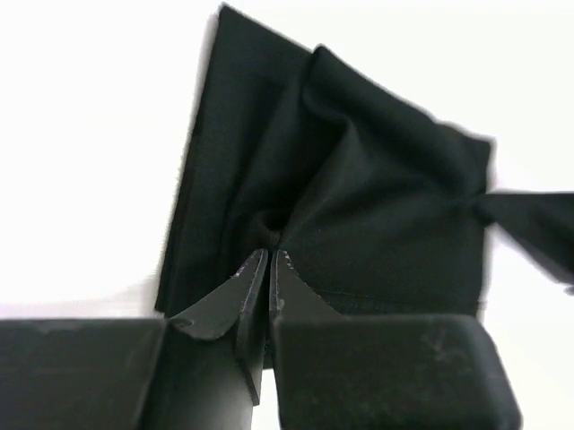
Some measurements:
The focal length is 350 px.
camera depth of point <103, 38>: 14.3 centimetres.
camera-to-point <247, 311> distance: 8.2 centimetres.
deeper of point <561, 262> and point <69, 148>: Point <561, 262>.
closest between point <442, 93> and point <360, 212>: Point <360, 212>.
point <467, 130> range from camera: 27.0 centimetres.
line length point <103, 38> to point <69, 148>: 4.8 centimetres.
